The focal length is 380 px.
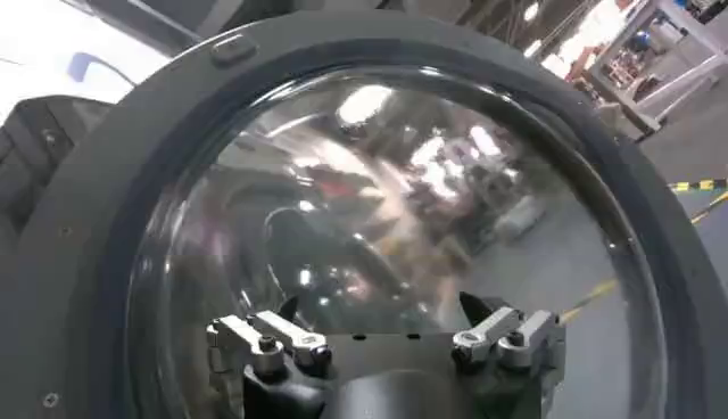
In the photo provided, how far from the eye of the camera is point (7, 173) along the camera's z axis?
36.6 cm

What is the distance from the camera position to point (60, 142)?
0.412 m

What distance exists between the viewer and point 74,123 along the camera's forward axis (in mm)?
426

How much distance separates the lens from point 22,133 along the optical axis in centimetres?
41.6

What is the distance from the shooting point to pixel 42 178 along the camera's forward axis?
15.31 inches

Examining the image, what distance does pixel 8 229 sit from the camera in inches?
12.77

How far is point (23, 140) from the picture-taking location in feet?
1.349

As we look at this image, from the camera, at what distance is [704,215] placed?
1.156 m
